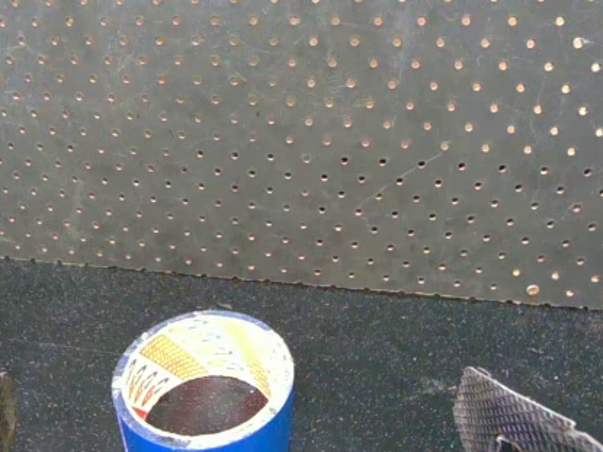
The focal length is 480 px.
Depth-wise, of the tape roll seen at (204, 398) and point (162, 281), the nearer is the tape roll seen at (204, 398).
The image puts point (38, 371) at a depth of 11 inches.
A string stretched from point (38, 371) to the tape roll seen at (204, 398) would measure 4 inches.
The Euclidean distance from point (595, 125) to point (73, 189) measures 14 inches.
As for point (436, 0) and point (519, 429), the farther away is point (436, 0).
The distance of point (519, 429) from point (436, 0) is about 11 inches.
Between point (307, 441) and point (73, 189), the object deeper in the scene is point (73, 189).
